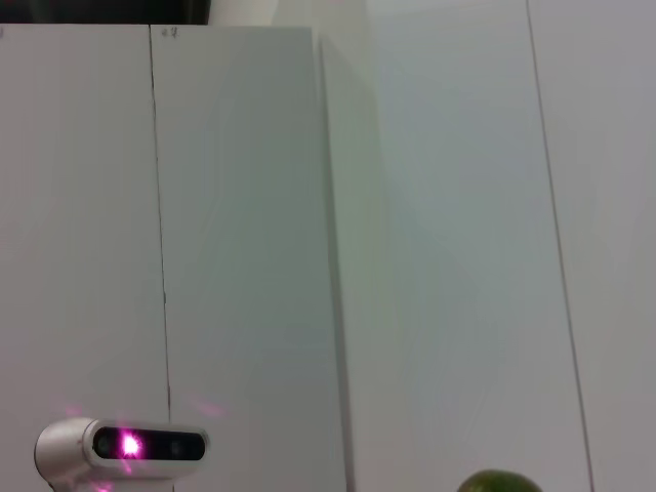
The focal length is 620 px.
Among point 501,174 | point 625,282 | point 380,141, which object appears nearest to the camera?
point 625,282

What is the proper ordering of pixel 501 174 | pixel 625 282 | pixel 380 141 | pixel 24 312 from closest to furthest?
pixel 625 282 < pixel 501 174 < pixel 380 141 < pixel 24 312

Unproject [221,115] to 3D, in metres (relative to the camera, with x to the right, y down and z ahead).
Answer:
(-0.229, -0.271, 1.260)

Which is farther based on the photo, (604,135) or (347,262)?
(347,262)

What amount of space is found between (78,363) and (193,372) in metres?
0.216

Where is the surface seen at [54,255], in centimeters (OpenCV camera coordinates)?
(-53.8, 1.3, 120.2)

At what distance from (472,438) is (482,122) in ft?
1.232

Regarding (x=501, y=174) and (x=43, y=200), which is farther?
(x=43, y=200)

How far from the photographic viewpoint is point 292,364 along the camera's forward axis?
1.270 m

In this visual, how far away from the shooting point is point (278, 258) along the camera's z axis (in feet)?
4.163

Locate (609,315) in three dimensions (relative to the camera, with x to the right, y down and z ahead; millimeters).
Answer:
(223, 54, 508)

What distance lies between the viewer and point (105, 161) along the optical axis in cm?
122.3

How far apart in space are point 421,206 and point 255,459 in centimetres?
70.2

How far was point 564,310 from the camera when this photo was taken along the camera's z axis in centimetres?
56.2

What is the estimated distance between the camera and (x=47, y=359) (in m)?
1.195

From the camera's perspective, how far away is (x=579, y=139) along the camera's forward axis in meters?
0.521

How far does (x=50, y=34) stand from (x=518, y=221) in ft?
3.374

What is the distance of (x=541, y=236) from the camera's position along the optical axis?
0.581 m

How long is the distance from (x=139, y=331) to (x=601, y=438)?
36.24 inches

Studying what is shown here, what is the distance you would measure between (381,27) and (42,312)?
2.698 ft

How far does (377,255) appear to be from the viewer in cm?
103.0

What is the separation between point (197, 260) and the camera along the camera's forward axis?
124.4 cm

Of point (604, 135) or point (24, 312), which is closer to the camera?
point (604, 135)
